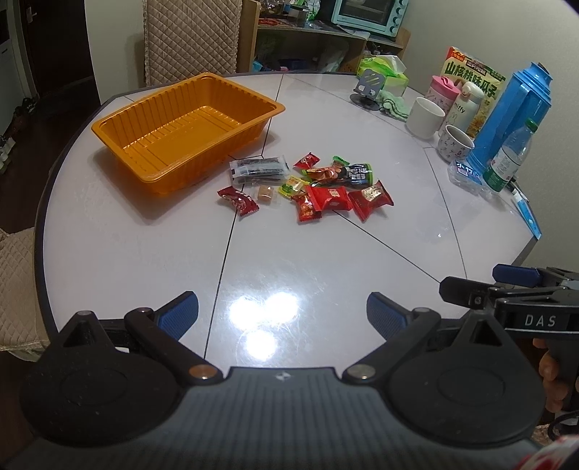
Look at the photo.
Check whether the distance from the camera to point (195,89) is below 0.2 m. No
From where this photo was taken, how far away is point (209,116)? 0.496 m
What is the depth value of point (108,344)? 0.064 m
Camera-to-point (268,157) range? 0.453 m
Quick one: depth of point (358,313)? 0.314 m
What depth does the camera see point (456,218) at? 0.448 m
